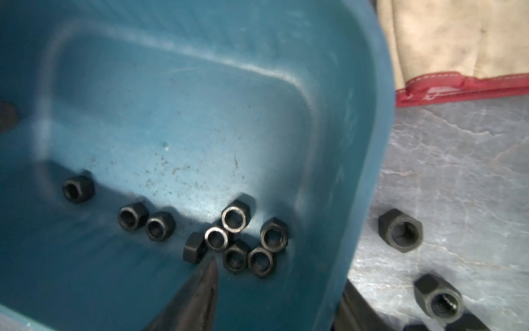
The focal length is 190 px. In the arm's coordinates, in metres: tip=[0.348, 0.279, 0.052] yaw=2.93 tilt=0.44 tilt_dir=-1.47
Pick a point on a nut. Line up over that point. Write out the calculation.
Nut: at (399, 228)
Going straight down, the gripper lands at: (271, 244)
Error right in the image ≈ 0.082 m
Error up in the image ≈ 0.010 m
Image right, in the arm's axes = (cos(yaw), sin(yaw)) = (cos(2.93), sin(2.93)) = (-0.978, 0.210)
Image up, in the arm's axes = (-sin(yaw), cos(yaw)) = (-0.210, -0.978)
Move = error right · image right + error up · image up = 0.082 · (-0.978, 0.210) + 0.010 · (-0.210, -0.978) = (-0.082, 0.007) m
Goal = tip + move = (0.348, 0.279) + (-0.082, 0.007) = (0.266, 0.286) m
Distance to move = √((-0.082)² + 0.007²) = 0.082 m
Lined up to begin with (within 0.02 m)? 0.082 ≥ 0.02, so no
